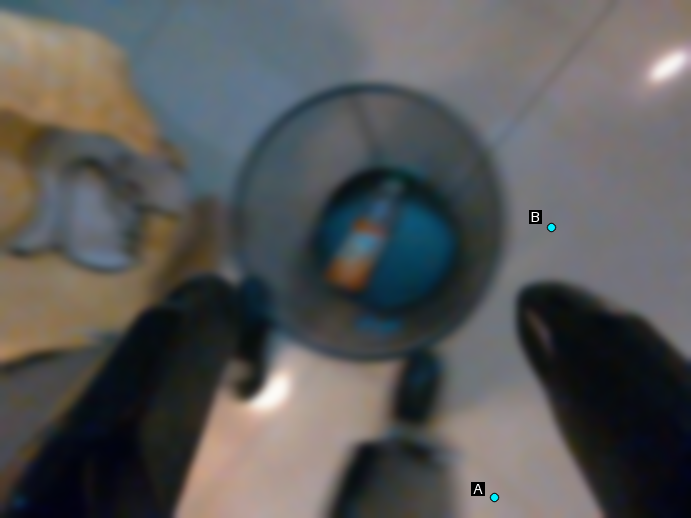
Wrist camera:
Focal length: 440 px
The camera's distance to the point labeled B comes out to 599 millimeters.
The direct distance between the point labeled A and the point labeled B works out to 372 millimeters.
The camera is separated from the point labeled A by 588 millimeters.
